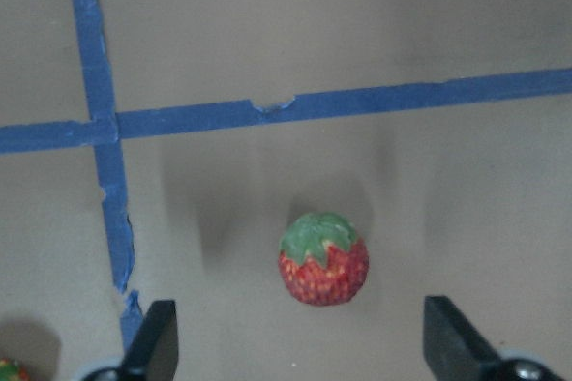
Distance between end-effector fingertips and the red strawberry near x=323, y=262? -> 2.4 centimeters.
